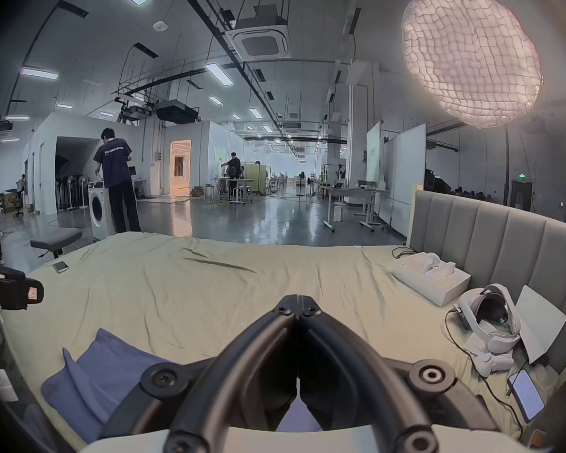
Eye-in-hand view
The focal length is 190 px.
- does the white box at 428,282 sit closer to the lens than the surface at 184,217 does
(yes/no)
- Yes.
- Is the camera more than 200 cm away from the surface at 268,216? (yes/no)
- Yes.
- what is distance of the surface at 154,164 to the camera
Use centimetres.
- 627.7 cm.
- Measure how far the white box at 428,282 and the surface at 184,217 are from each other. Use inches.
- 169.9 in.
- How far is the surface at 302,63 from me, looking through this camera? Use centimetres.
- 490.4 cm.
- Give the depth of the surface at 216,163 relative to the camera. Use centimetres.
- 707.4 cm.
